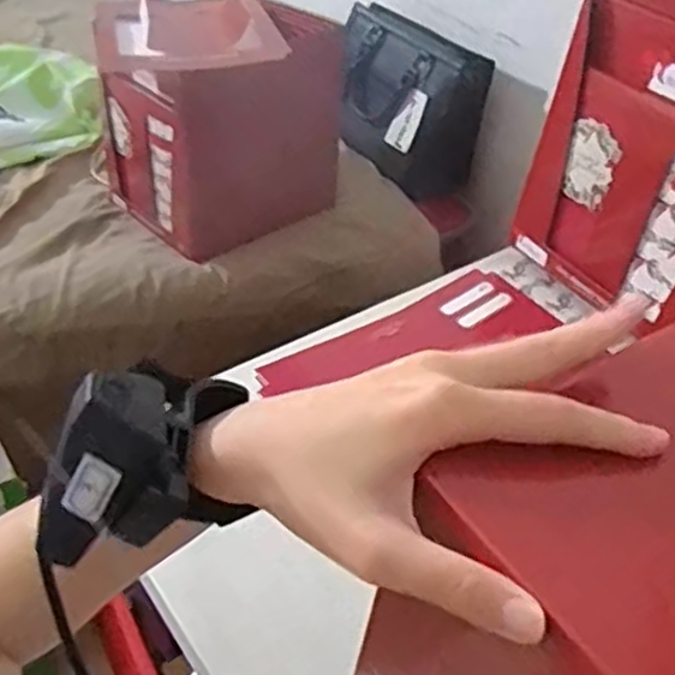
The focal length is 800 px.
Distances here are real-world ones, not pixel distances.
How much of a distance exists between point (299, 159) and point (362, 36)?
30.5 cm

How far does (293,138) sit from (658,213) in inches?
17.88

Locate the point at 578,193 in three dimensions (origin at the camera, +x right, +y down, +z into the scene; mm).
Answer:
(199, -121, 684)

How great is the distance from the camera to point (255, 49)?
0.807 m

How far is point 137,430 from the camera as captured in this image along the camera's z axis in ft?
0.863

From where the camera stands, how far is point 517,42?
109.9cm

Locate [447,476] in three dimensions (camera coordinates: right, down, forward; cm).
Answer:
(3.9, 4.9, 29.9)

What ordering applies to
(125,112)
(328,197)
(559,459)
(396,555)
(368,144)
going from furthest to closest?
(368,144) > (328,197) > (125,112) > (559,459) > (396,555)

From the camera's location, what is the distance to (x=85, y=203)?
1001mm

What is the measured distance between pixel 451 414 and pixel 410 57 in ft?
3.214

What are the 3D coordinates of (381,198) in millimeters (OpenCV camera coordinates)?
(60, -195, 1115)

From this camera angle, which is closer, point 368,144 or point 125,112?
point 125,112

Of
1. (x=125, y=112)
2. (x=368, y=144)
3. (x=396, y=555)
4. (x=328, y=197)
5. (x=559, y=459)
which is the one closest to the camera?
(x=396, y=555)

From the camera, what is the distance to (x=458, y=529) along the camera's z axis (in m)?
0.277

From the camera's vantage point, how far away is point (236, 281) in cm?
94.0

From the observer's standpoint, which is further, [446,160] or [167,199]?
[446,160]

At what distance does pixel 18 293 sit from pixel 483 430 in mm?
676

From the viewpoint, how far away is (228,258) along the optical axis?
0.938 metres

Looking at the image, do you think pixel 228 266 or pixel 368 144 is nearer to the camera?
pixel 228 266

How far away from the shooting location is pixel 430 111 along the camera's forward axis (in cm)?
109.7

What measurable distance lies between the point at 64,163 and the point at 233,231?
11.42 inches

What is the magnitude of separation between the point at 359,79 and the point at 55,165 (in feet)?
1.559

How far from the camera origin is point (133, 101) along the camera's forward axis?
34.58 inches
